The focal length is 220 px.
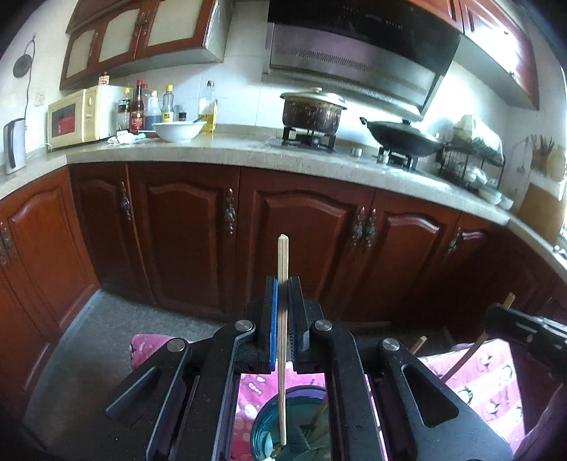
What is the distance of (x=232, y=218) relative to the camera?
655 millimetres

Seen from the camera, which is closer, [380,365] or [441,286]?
[380,365]

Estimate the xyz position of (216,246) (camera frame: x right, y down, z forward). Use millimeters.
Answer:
(-213, 47, 709)

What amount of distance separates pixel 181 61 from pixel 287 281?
1213mm

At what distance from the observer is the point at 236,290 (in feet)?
2.630

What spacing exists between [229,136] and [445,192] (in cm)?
83.3

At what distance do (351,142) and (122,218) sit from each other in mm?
1116

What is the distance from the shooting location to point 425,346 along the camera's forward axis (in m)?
0.905

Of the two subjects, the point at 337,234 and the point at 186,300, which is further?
the point at 186,300

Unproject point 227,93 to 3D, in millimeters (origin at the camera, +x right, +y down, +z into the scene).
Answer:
(-272, -711, 938)

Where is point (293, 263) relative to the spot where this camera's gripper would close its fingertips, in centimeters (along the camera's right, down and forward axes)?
(4.3, 7.1, 60.3)

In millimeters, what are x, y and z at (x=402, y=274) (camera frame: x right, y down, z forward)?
(473, 166, 748)

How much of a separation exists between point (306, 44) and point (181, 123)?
2.229 ft

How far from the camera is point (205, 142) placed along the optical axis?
60.8 cm

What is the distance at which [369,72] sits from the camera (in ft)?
2.563

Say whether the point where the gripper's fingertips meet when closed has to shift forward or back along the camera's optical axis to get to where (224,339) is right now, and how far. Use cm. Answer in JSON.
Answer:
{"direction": "back", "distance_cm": 6.2}

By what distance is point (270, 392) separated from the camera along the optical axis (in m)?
0.257

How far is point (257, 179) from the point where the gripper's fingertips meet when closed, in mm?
504

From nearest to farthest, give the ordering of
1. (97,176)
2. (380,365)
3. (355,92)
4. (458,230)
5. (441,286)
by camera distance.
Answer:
(380,365) < (97,176) < (458,230) < (441,286) < (355,92)

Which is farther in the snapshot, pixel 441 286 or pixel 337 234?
pixel 441 286

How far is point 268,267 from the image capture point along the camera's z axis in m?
0.745

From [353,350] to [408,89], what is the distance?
1229mm

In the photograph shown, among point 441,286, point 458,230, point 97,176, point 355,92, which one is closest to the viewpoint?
point 97,176

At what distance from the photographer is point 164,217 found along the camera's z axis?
66.4 cm

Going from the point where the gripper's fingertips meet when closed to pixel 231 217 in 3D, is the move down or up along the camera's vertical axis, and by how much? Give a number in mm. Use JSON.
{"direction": "up", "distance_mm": 79}

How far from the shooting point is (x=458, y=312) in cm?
85.8

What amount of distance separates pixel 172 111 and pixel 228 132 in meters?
0.316
